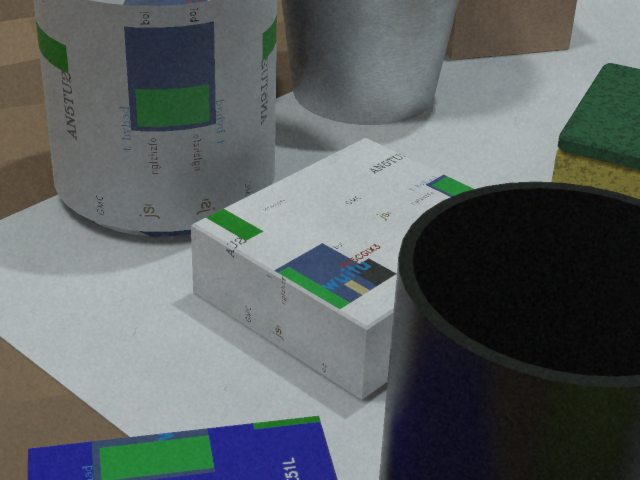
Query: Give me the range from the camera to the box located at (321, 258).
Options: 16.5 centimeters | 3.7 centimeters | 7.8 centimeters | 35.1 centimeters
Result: 35.1 centimeters
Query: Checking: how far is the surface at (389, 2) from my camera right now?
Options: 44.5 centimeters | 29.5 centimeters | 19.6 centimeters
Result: 44.5 centimeters
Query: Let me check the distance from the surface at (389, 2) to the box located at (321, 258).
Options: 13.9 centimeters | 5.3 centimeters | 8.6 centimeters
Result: 13.9 centimeters
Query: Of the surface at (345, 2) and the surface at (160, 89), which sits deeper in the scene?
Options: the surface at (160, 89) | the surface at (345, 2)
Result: the surface at (345, 2)
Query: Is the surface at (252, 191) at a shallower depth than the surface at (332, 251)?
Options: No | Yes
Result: No
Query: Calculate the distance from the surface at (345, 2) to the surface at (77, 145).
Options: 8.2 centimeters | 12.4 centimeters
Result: 12.4 centimeters
